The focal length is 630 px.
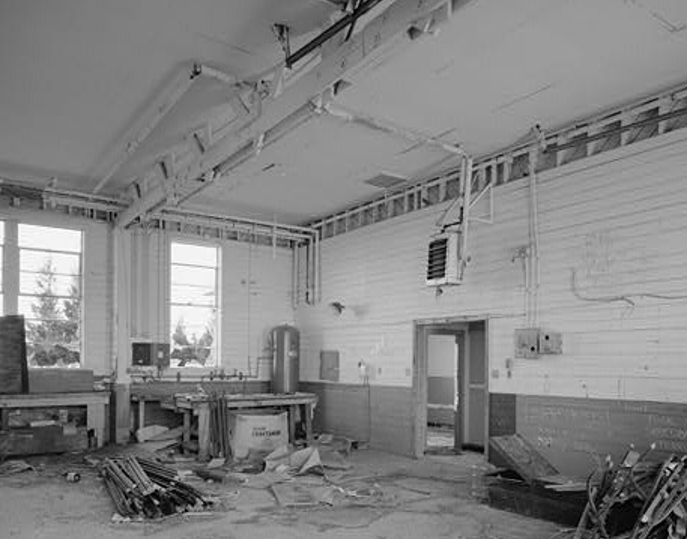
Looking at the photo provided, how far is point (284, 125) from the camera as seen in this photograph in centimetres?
595

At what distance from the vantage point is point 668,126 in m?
6.19

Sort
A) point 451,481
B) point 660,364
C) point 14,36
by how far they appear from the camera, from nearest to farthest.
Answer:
point 14,36, point 660,364, point 451,481

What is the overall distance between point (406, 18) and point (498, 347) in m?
4.80

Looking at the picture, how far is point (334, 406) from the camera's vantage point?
35.2 ft

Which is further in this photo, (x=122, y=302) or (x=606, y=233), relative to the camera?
(x=122, y=302)

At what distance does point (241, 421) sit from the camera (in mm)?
8822

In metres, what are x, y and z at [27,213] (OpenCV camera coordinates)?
(-4.69, -0.83, 9.25)

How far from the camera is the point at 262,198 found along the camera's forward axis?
33.0ft

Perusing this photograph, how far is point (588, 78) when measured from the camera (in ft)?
19.1

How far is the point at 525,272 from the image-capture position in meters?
7.54

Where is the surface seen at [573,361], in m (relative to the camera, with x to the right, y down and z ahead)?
(2.51, 1.00, 6.92)

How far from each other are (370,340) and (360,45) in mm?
6271

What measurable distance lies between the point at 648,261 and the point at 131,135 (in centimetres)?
576

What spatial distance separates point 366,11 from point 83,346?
7349 mm

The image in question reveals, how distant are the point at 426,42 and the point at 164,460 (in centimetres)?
628

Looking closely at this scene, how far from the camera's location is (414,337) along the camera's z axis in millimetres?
9275

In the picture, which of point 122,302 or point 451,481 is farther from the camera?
point 122,302

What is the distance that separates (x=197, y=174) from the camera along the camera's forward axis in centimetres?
727

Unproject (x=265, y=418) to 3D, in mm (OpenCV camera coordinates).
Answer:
(-1117, 2121, 8960)

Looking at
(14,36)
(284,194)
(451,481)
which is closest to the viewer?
(14,36)

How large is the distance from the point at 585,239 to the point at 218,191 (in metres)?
5.36

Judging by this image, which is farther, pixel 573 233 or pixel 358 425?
pixel 358 425
